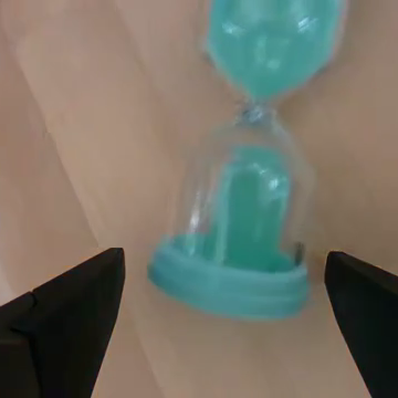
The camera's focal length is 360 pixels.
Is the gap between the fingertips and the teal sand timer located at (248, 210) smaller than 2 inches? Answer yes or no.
Yes.
